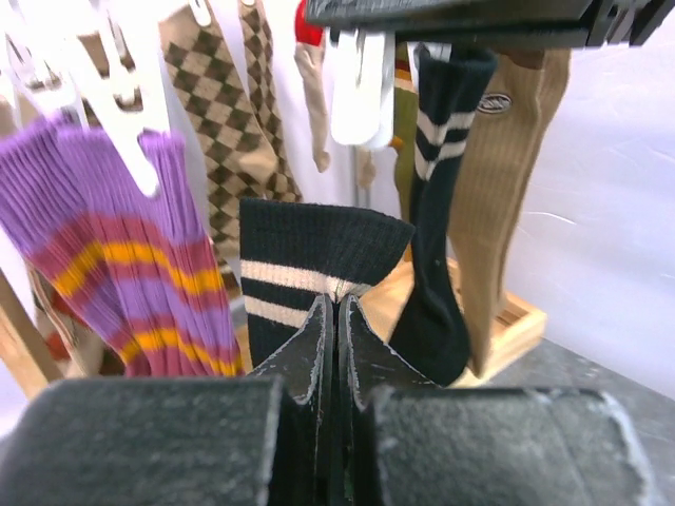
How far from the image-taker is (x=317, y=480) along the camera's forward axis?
6.5cm

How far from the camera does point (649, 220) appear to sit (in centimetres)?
48.0

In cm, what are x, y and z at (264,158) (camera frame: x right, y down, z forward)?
(-9.8, -11.9, 50.9)

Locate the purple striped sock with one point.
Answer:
[111, 265]

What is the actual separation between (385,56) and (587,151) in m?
0.464

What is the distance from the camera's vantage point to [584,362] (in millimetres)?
551

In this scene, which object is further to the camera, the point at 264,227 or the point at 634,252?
the point at 634,252

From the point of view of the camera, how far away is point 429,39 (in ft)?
0.439

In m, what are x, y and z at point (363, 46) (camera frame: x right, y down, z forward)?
(0.007, -0.070, 0.137)

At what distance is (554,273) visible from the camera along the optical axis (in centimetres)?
59.3

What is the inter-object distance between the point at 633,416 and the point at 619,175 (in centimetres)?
28.5

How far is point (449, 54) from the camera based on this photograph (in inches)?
6.58

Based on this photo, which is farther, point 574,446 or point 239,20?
point 239,20

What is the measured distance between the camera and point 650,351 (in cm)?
52.3

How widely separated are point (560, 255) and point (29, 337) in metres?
0.603

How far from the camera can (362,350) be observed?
0.094 metres

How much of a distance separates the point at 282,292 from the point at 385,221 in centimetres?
4.7
